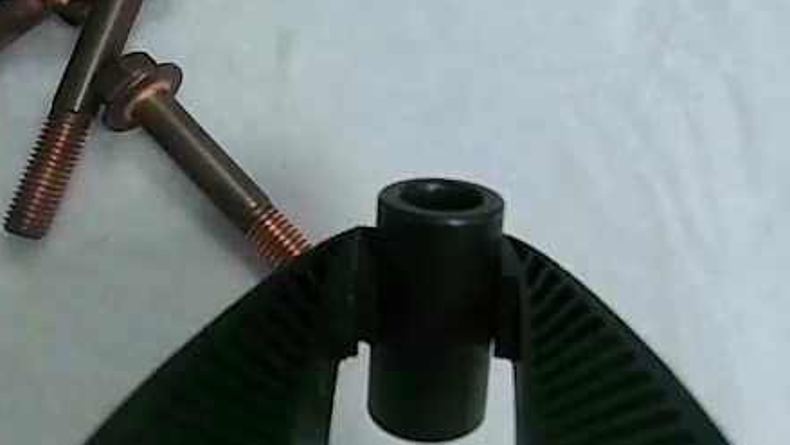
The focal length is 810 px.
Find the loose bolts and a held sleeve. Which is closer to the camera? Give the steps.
Loose bolts: at (83, 85), depth ≈ 18.4 cm
Held sleeve: at (439, 321), depth ≈ 12.6 cm
Compare the depths: 12.6 < 18.4
Closer to the camera: held sleeve
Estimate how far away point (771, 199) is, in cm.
18.7
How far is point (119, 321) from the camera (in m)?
0.18
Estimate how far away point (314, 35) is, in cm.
19.9
